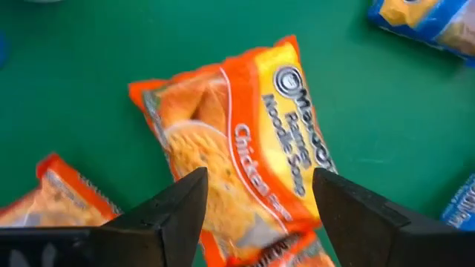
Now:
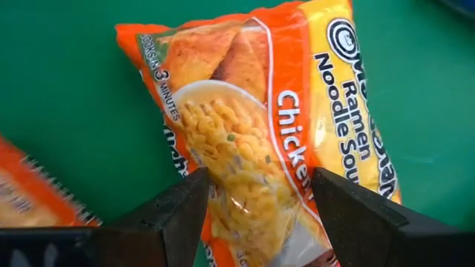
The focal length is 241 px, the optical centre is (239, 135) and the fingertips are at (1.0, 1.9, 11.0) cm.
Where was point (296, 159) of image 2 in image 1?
[250, 171]
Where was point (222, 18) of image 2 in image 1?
[200, 71]
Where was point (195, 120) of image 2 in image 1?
[179, 147]
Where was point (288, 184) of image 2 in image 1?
[245, 189]
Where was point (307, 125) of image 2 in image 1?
[258, 147]
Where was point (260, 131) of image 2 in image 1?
[223, 153]
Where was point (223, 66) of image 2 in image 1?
[197, 110]
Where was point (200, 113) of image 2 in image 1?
[182, 143]
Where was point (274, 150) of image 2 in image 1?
[234, 166]
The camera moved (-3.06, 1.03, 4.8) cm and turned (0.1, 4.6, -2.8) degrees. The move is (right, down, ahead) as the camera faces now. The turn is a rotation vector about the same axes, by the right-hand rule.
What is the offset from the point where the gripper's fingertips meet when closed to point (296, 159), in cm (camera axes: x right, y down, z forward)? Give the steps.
Same point in image 1: (250, 171)
Lens distortion: small
With the camera's turn undone = (250, 171) rotated by (-0.1, -4.6, 2.8) degrees = (229, 171)
Parallax in x = 229 - 296 = -67 px
Pixels from centre = 229 - 239 = -10 px
Depth = (focal length × move right - pixels from centre × move ahead) / parallax = (241 × (-3.06) - (-10) × 4.8) / (-67) = (-737.46 - (-48)) / (-67) = -689.46 / (-67) = 10.3 cm
Right of the camera = (x - centre x) × depth / focal length = (296 - 239) × 10.3 / 241 = 2.4 cm
Down from the camera = (y - centre y) × depth / focal length = (159 - 135) × 10.3 / 241 = 1.0 cm
Offset = (right, down, depth) - fingertips = (2.4, 1.0, 10.3) - (1.0, 1.9, 11.0) = (1.4, -0.9, -0.7) cm
Is that point where the fingertips would close? maybe
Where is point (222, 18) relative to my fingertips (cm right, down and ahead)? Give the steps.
Same point in image 1: (200, 71)
Lens distortion: small
With the camera's turn undone = (200, 71) rotated by (-0.1, -4.6, 2.8) degrees = (183, 68)
Parallax in y = 68 - 18 = 50 px
Pixels from centre = 68 - 135 = -67 px
Depth = (focal length × move down - pixels from centre × move ahead) / parallax = (241 × 1.03 - (-67) × 4.8) / 50 = (248.23 - (-321.6)) / 50 = 569.83 / 50 = 11.4 cm
Right of the camera = (x - centre x) × depth / focal length = (222 - 239) × 11.4 / 241 = -0.8 cm
Down from the camera = (y - centre y) × depth / focal length = (18 - 135) × 11.4 / 241 = -5.5 cm
Offset = (right, down, depth) - fingertips = (-0.8, -5.5, 11.4) - (1.0, 1.9, 11.0) = (-1.8, -7.4, 0.4) cm
Is that point where the fingertips would close? no
